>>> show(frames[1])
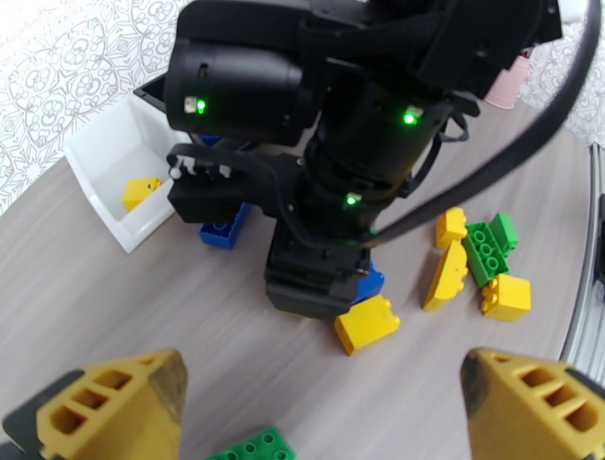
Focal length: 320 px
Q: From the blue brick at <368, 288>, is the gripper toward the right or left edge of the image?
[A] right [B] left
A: [B]
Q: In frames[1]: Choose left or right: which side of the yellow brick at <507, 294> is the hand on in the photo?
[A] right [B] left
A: [B]
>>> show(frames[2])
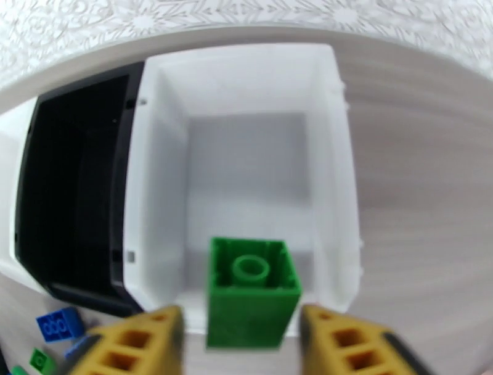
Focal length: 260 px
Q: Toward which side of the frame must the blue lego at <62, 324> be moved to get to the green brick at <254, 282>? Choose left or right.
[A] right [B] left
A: [A]
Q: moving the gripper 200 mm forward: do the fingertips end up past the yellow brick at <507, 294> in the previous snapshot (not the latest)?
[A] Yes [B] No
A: [A]
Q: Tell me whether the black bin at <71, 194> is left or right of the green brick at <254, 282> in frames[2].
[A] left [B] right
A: [A]
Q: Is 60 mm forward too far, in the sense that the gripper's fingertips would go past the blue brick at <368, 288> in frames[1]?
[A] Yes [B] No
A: [B]
